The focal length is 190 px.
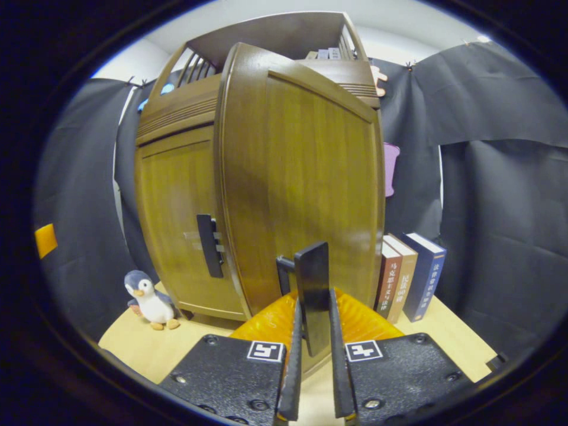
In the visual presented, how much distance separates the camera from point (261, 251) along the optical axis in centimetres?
13.2

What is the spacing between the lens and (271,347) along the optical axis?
6.3 cm

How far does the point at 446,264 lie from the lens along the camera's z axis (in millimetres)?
603

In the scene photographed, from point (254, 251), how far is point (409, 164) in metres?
0.86

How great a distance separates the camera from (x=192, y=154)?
316 millimetres

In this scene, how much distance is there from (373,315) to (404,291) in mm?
348

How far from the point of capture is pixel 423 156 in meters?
0.67

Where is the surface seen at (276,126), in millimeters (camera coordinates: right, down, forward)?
(-8, -72, 126)

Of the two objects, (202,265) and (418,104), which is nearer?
(202,265)

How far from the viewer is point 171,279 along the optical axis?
0.40 m

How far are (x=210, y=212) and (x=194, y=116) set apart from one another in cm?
21.8

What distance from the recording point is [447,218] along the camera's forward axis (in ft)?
2.03

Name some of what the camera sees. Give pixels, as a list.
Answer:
- toy penguin (148, 302)

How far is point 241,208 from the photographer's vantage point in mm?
120

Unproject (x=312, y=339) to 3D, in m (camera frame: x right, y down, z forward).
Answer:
(0.016, 0.105, 0.109)

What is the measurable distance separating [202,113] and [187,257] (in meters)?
0.34

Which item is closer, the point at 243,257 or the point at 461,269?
the point at 243,257

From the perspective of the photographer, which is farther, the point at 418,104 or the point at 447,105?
the point at 418,104
